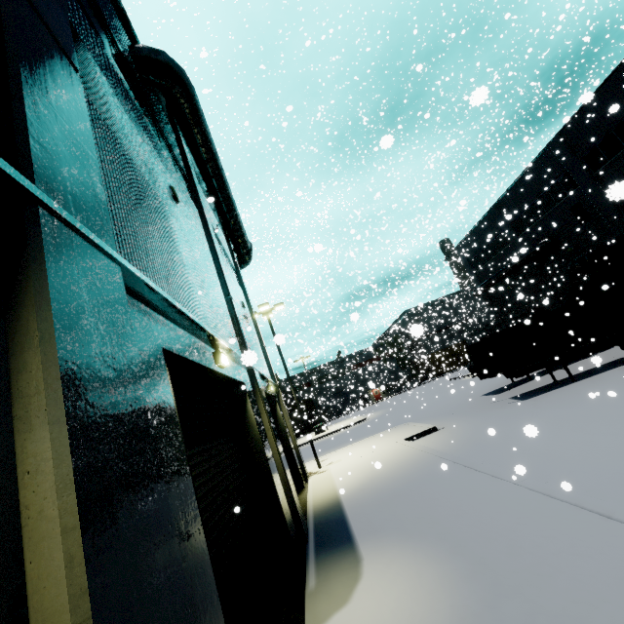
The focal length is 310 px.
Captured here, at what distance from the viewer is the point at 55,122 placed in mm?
2562

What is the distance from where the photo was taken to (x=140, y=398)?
7.82 feet

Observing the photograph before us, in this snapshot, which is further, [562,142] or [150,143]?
[562,142]

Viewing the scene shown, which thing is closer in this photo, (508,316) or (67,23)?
(67,23)

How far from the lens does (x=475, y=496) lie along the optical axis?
716cm

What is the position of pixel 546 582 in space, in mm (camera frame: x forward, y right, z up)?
(4066, 3056, -3526)

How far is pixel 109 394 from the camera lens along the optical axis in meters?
2.02

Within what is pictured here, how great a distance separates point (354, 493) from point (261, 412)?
4678 millimetres

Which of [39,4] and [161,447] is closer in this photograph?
[161,447]

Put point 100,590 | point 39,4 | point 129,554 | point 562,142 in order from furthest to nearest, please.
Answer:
point 562,142, point 39,4, point 129,554, point 100,590

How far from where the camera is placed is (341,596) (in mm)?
5438

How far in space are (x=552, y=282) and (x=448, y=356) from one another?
42.7 meters

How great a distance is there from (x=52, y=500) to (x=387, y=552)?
6804mm

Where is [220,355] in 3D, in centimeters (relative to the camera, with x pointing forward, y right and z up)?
(601, -176, -84)

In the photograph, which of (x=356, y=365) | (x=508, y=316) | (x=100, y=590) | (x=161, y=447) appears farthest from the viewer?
(x=356, y=365)

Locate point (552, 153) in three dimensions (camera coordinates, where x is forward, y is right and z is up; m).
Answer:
(23.92, 18.43, 12.15)

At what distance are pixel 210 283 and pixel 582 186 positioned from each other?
27539mm

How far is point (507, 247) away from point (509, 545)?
32501 millimetres

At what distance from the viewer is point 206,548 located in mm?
3045

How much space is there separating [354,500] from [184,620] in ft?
30.6

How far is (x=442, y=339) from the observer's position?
68750 mm

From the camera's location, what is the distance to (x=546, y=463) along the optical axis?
8062mm

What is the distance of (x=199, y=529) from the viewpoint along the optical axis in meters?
3.04
